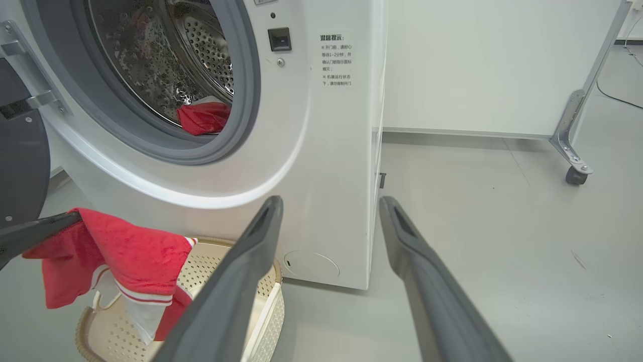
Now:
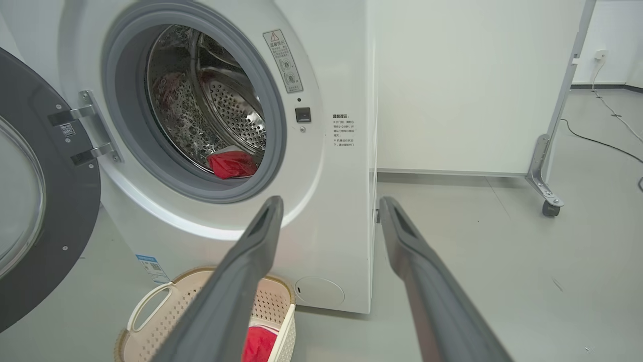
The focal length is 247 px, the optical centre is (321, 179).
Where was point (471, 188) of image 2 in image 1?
[487, 151]
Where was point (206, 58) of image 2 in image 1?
out of view
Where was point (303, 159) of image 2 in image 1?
[284, 106]
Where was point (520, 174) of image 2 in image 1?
[544, 136]
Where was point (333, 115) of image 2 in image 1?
[321, 37]
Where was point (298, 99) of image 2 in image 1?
[272, 15]
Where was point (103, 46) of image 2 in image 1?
out of view
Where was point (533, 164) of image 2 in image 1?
[561, 125]
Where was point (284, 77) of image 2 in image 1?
out of view
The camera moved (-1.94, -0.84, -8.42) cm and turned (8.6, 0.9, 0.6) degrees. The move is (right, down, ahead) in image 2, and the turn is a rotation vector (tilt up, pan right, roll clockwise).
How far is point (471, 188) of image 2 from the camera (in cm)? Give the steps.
In image 1: (487, 151)
Lens distortion: small
Without the rotation = (487, 151) rotated by (-8.6, -0.9, -0.6) degrees = (480, 187)
Parallax in x = 480 − 471 = 9 px, too small to triangulate
Estimated depth ≈ 90.9 cm
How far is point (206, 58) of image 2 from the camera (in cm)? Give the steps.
In image 1: out of view, so can't triangulate
Estimated depth ≈ 64.8 cm
